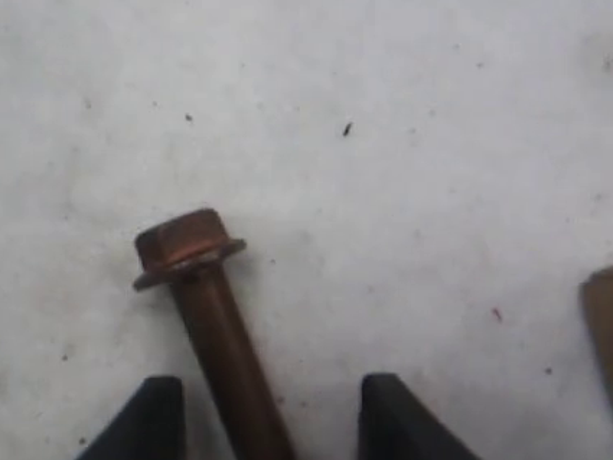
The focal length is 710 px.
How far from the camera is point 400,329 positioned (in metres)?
0.129

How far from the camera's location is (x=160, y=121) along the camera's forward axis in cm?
12.9

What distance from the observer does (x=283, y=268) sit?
0.421 feet

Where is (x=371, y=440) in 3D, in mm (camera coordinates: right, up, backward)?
(10, -32, -108)

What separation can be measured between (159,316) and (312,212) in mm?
34

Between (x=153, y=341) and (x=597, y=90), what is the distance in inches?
3.71

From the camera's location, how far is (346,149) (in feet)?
0.430

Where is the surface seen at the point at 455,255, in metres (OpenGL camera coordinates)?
(0.027, -0.005, -0.131)

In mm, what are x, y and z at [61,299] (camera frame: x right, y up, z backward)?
(-44, -13, -126)

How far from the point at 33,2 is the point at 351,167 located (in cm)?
6.7

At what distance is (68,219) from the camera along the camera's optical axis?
127mm

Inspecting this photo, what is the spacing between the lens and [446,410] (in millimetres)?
128

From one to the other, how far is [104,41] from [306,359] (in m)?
0.070

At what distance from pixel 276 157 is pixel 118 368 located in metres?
0.048

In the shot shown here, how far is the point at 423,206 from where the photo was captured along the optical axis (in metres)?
0.131

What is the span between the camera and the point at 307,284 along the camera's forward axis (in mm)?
128

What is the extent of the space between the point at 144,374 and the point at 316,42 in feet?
0.226

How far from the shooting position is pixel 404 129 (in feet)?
0.433
